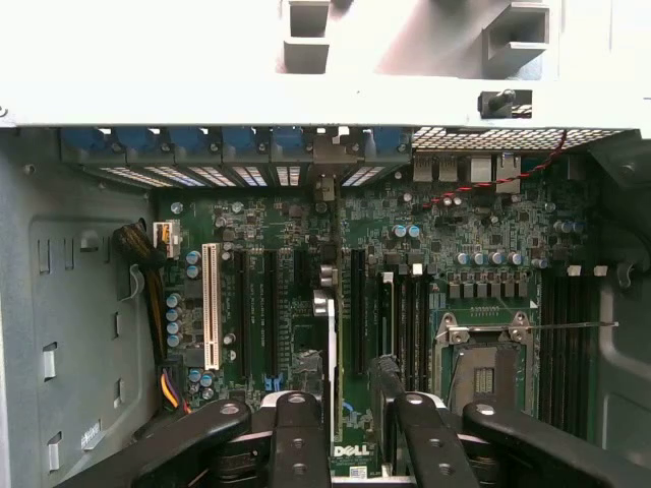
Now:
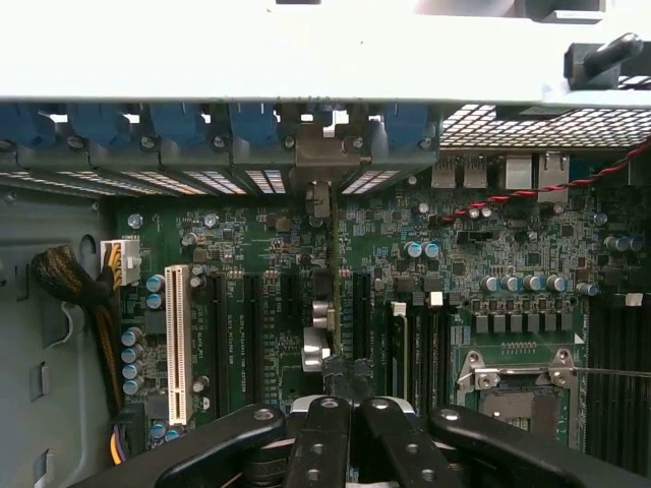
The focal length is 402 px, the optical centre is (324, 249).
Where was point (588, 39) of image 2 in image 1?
[492, 88]
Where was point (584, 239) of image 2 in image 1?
[537, 223]
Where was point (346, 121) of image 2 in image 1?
[347, 133]
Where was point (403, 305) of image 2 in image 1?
[391, 274]
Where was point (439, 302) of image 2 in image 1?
[420, 272]
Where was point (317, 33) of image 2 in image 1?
[333, 85]
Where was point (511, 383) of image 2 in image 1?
[478, 339]
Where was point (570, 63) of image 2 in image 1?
[480, 103]
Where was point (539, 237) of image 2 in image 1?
[501, 221]
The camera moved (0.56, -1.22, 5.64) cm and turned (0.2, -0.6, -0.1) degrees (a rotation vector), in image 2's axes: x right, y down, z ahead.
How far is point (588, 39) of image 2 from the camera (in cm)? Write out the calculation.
Match in image 1: (492, 88)
Lens distortion: small
With the camera's turn undone = (492, 88) rotated by (-0.2, 0.6, 0.1) degrees = (497, 89)
Shift in x = 497 − 588 = -91 px
Pixels from centre = 497 − 324 = 173 px
Depth = (focal length × move right − pixels from centre × move ahead) / shift = (402 × 0.56 − 173 × 5.64) / (-91) = (225.12 − 975.72) / (-91) = -750.6 / (-91) = 8.2 cm
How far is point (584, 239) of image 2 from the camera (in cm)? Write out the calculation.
Match in image 1: (537, 223)
Lens distortion: small
With the camera's turn undone = (537, 223) rotated by (-0.2, 0.6, 0.1) degrees = (542, 225)
Shift in x = 542 − 584 = -42 px
Pixels from centre = 542 − 324 = 218 px
Depth = (focal length × move right − pixels from centre × move ahead) / shift = (402 × 0.56 − 218 × 5.64) / (-42) = (225.12 − 1229.52) / (-42) = -1004.4 / (-42) = 23.9 cm
